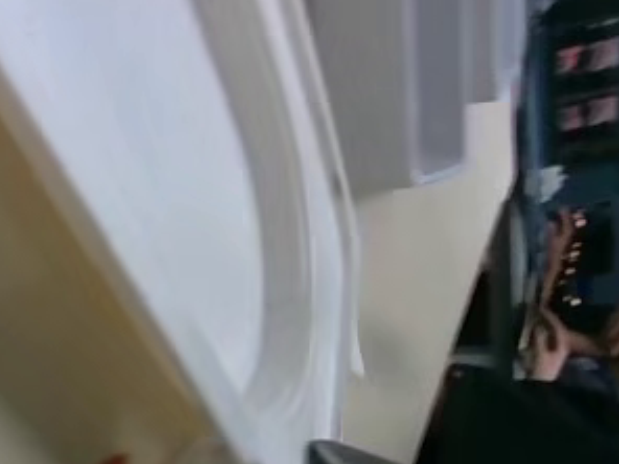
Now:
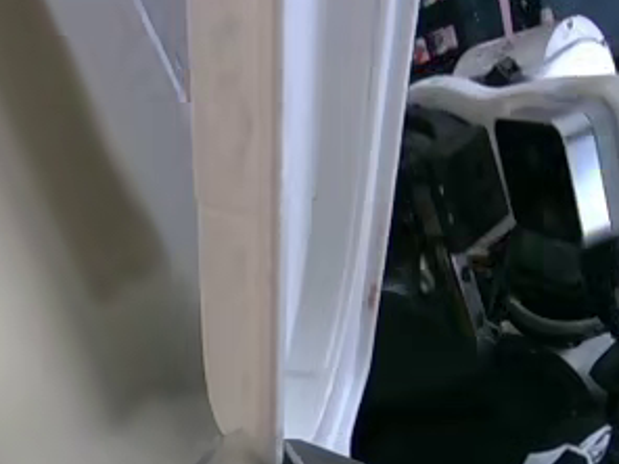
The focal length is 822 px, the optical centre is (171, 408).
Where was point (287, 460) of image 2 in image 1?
on the gripper
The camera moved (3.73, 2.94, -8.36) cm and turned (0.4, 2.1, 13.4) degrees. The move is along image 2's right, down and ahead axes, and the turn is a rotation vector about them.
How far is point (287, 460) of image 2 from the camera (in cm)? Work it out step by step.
Same point in image 1: it moves with the camera, so can't triangulate
Estimated depth: about 8.5 cm
